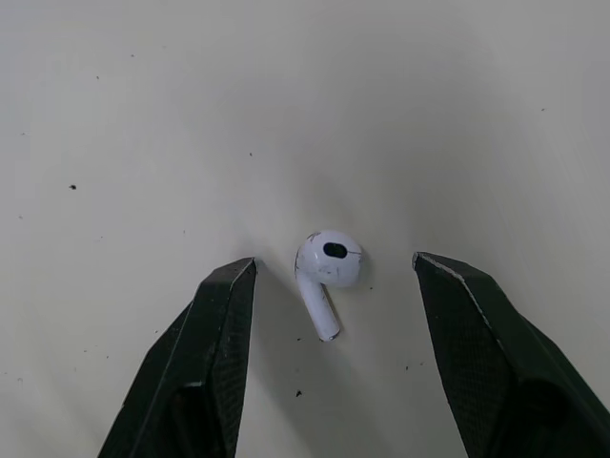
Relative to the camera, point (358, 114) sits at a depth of 0.10 metres.
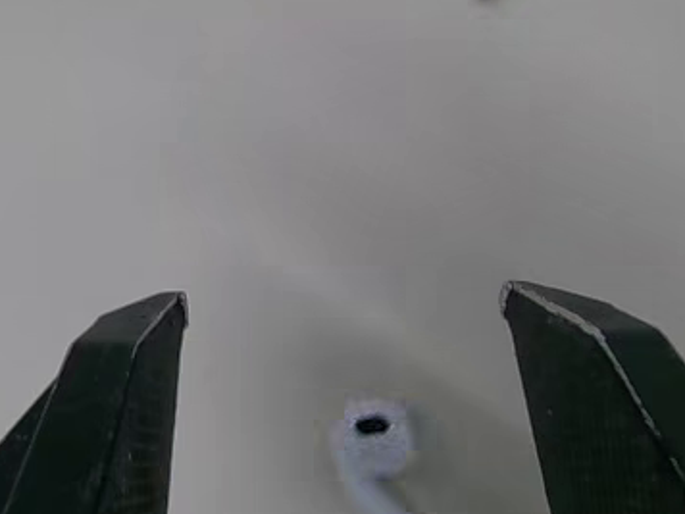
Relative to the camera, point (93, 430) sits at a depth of 0.07 metres.
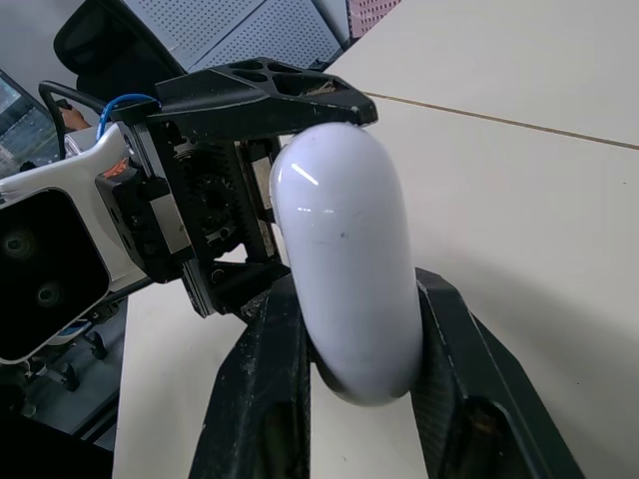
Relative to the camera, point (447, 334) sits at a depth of 0.06 metres.
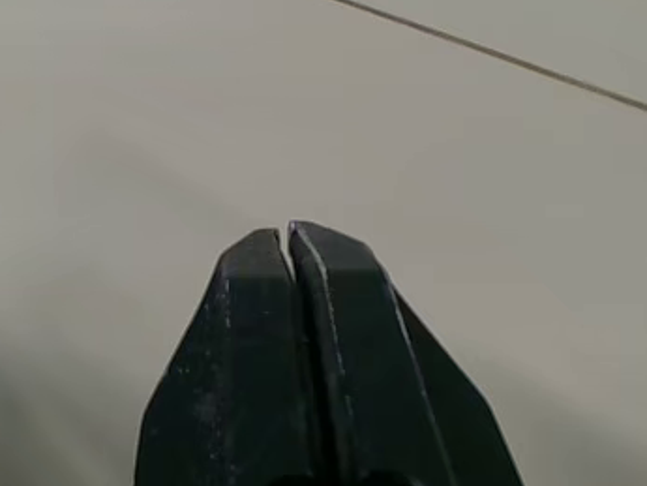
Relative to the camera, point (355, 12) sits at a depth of 0.29 metres.
